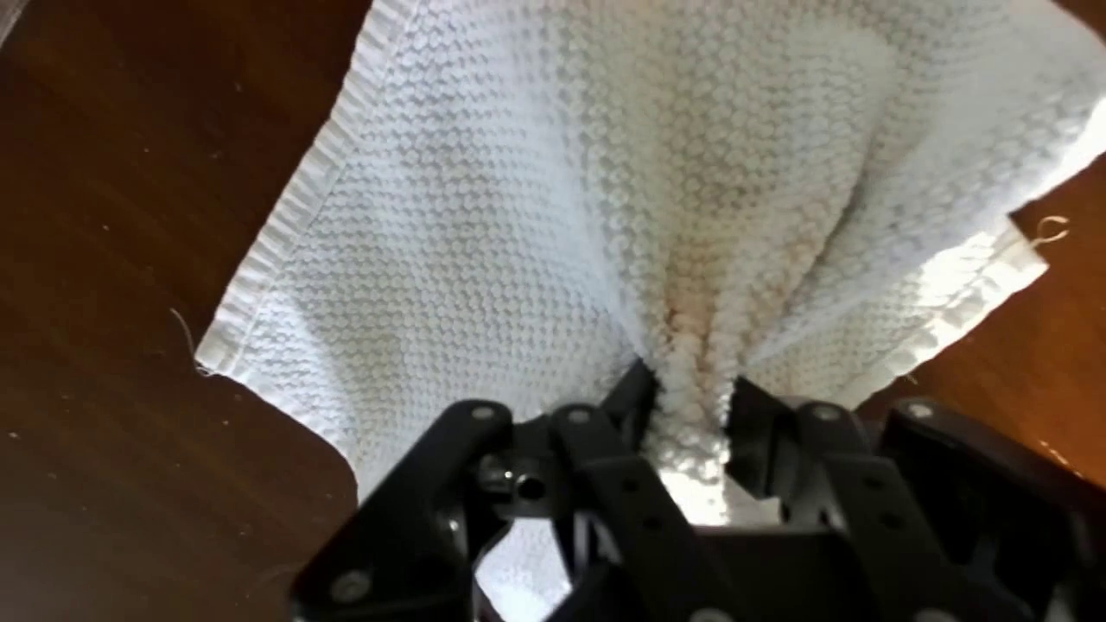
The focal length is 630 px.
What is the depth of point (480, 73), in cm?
17.3
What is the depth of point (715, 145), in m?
0.15
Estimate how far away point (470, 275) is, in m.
0.20
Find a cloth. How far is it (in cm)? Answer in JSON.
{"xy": [701, 187], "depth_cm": 15.4}
